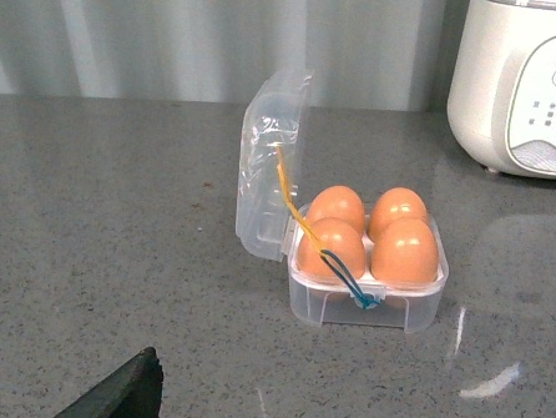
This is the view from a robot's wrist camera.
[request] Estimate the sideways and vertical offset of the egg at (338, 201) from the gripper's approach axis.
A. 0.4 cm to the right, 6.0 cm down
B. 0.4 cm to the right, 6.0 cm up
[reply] A
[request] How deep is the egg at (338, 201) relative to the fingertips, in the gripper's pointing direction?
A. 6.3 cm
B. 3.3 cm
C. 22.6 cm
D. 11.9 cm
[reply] C
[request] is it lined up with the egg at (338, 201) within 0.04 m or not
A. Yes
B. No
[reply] B
